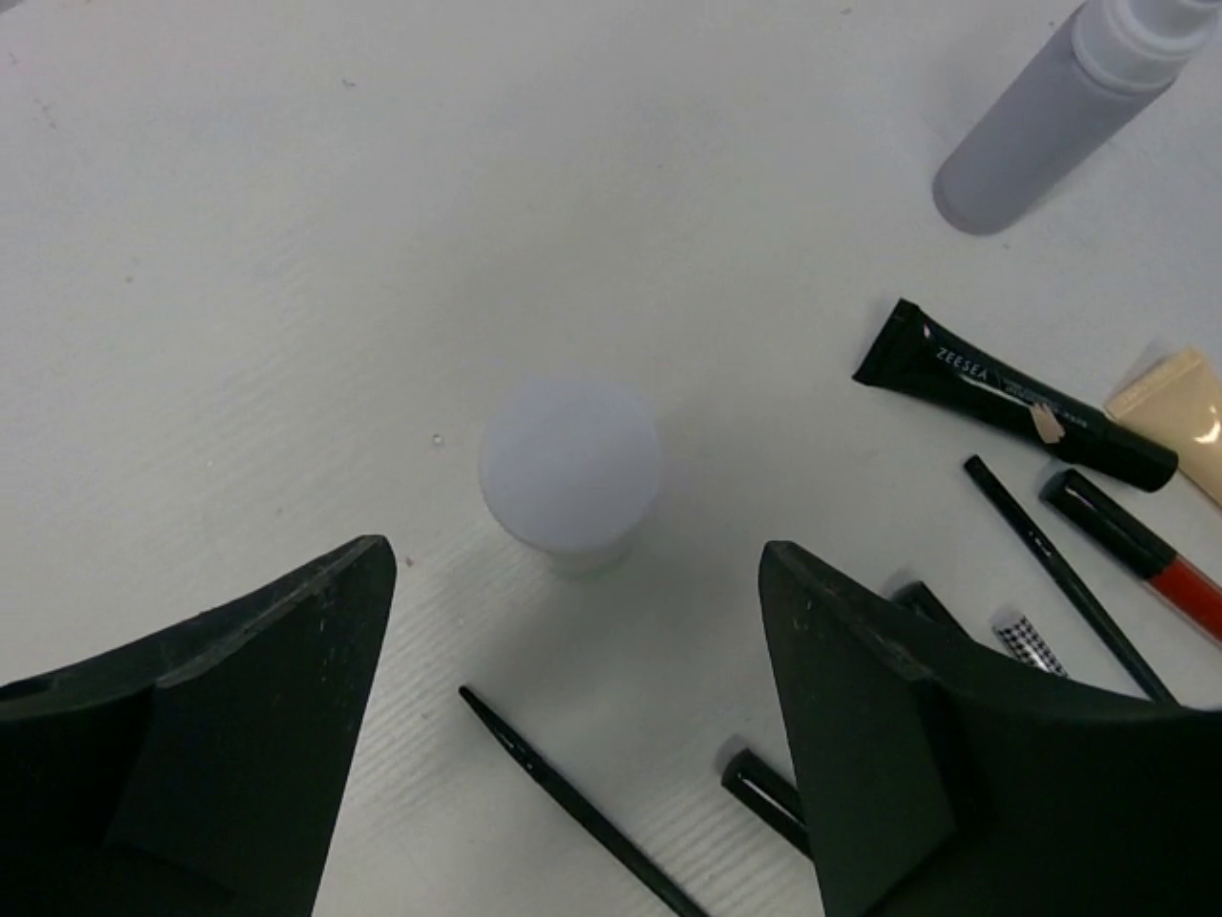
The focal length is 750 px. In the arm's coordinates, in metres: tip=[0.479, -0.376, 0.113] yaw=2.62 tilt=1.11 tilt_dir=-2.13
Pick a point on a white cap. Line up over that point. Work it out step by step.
White cap: at (569, 469)
Going straight down, the gripper lands at: (576, 554)
Offset right in the picture: about -0.002 m
Offset up in the picture: about 0.009 m
Picture right, in the arm's axes = (cos(yaw), sin(yaw)) = (cos(2.62), sin(2.62)) = (-0.867, 0.498)
Picture up, in the arm's axes = (-sin(yaw), cos(yaw)) = (-0.498, -0.867)
Move = offset right * picture right + offset up * picture up = -0.002 * (-0.867, 0.498) + 0.009 * (-0.498, -0.867) = (-0.003, -0.009) m
Goal = tip + move = (0.479, -0.376) + (-0.003, -0.009) = (0.476, -0.385) m
Distance to move = sqrt((-0.003)^2 + (-0.009)^2) = 0.009 m
Lined up to begin with (within 0.02 m)? 0.009 < 0.02, so yes
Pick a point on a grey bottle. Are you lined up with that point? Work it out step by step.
Grey bottle: at (1041, 134)
Going straight down, the gripper lands at: (576, 554)
Offset right in the picture: about 0.127 m
Offset up in the picture: about 0.118 m
Picture right, in the arm's axes = (cos(yaw), sin(yaw)) = (cos(2.62), sin(2.62)) = (-0.867, 0.498)
Picture up, in the arm's axes = (-sin(yaw), cos(yaw)) = (-0.498, -0.867)
Move = offset right * picture right + offset up * picture up = 0.127 * (-0.867, 0.498) + 0.118 * (-0.498, -0.867) = (-0.169, -0.039) m
Goal = tip + move = (0.479, -0.376) + (-0.169, -0.039) = (0.310, -0.415) m
Distance to move = sqrt((-0.169)^2 + (-0.039)^2) = 0.173 m
Lined up (within 0.02 m)? 0.173 >= 0.02, so no
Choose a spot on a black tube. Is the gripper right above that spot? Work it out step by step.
Black tube: at (1012, 392)
Going straight down, the gripper lands at: (576, 554)
Offset right in the picture: about 0.132 m
Offset up in the picture: about 0.056 m
Picture right, in the arm's axes = (cos(yaw), sin(yaw)) = (cos(2.62), sin(2.62)) = (-0.867, 0.498)
Picture up, in the arm's axes = (-sin(yaw), cos(yaw)) = (-0.498, -0.867)
Move = offset right * picture right + offset up * picture up = 0.132 * (-0.867, 0.498) + 0.056 * (-0.498, -0.867) = (-0.142, 0.017) m
Goal = tip + move = (0.479, -0.376) + (-0.142, 0.017) = (0.337, -0.359) m
Distance to move = sqrt((-0.142)^2 + 0.017^2) = 0.143 m
Lined up (within 0.02 m)? 0.143 >= 0.02, so no
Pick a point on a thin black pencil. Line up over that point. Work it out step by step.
Thin black pencil: at (573, 803)
Going straight down, the gripper lands at: (576, 554)
Offset right in the picture: about 0.001 m
Offset up in the picture: about -0.063 m
Picture right, in the arm's axes = (cos(yaw), sin(yaw)) = (cos(2.62), sin(2.62)) = (-0.867, 0.498)
Picture up, in the arm's axes = (-sin(yaw), cos(yaw)) = (-0.498, -0.867)
Move = offset right * picture right + offset up * picture up = 0.001 * (-0.867, 0.498) + (-0.063) * (-0.498, -0.867) = (0.031, 0.055) m
Goal = tip + move = (0.479, -0.376) + (0.031, 0.055) = (0.510, -0.321) m
Distance to move = sqrt(0.031^2 + 0.055^2) = 0.063 m
Lined up to begin with (within 0.02 m)? 0.063 >= 0.02, so no
